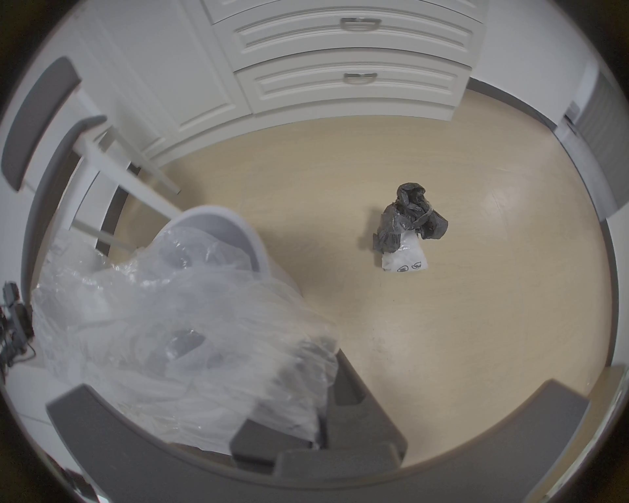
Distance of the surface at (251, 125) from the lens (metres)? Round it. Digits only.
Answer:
0.58
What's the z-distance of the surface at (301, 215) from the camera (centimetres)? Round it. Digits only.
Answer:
44
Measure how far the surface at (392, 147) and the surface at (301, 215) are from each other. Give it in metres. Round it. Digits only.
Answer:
0.38
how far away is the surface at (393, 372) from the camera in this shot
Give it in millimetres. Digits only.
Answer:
292
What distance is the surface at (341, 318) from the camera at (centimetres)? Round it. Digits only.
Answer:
35
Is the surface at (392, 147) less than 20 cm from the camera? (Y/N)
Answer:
N.
